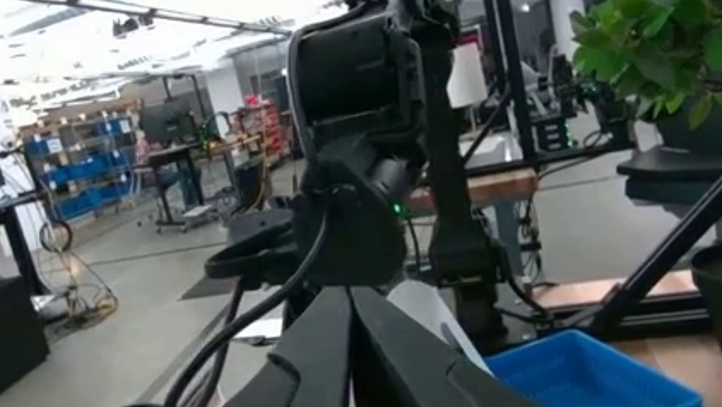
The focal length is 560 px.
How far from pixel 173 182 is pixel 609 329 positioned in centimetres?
540.1

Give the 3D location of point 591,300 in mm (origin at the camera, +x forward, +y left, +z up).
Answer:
(741, -293, -125)

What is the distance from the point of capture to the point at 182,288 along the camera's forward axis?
3970mm

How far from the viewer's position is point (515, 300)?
76.8 cm

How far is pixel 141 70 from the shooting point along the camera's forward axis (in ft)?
17.167

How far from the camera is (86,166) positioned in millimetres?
5100

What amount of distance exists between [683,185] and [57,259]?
4332mm

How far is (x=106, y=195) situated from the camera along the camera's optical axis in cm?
521.4

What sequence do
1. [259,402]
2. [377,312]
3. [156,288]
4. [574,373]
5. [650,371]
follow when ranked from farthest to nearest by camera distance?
[156,288], [574,373], [650,371], [377,312], [259,402]

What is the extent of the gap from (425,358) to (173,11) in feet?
18.197

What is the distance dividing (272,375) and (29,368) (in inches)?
146.09

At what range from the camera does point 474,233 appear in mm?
696

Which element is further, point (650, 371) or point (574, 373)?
point (574, 373)

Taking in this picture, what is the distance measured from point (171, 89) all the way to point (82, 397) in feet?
11.389

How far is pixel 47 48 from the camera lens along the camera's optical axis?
488.8cm

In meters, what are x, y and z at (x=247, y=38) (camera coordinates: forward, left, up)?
(5.440, 1.136, 1.634)

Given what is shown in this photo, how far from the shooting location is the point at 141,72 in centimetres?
523.7

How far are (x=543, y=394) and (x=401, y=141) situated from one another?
0.368m

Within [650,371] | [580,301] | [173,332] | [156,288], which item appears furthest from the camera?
[156,288]

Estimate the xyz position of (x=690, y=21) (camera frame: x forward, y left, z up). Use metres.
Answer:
(0.520, -0.287, 0.160)

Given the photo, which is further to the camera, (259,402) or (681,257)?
(681,257)

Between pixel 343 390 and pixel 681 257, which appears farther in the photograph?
pixel 681 257

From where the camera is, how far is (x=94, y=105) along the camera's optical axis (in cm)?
511.4
